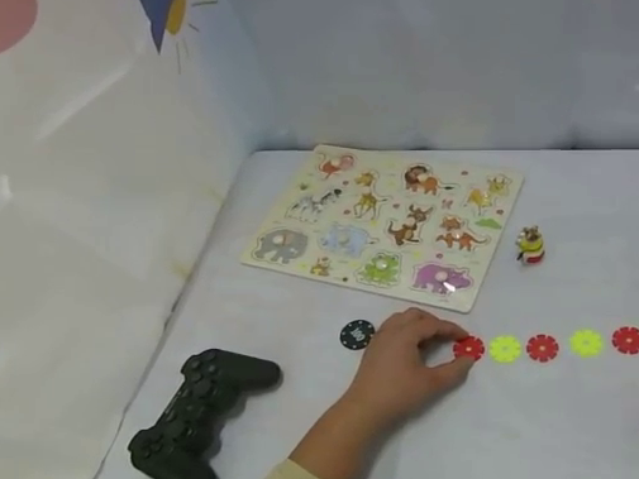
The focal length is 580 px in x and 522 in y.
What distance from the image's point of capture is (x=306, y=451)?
0.499 meters

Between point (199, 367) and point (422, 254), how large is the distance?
0.269 metres

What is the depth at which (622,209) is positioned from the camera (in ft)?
2.023

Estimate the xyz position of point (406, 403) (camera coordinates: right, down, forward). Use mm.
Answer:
(79, 169, 524)

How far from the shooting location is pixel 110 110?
56.5 centimetres

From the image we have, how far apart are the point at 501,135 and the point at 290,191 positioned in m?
0.288

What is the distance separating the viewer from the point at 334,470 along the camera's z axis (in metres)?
0.484

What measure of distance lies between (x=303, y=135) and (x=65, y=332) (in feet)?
1.395

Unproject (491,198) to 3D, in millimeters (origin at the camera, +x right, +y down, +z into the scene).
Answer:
(207, -57, 682)

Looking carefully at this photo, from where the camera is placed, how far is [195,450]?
57.2cm

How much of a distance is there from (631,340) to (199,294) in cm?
49.1

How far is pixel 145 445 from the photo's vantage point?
0.583m

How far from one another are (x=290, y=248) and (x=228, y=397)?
21.7cm

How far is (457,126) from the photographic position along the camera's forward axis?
0.741 metres

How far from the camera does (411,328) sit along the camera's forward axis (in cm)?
54.6

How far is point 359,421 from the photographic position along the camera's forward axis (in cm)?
50.6

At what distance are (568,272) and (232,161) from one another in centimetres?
46.8

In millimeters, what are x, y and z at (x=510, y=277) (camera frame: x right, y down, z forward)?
(207, 46, 609)
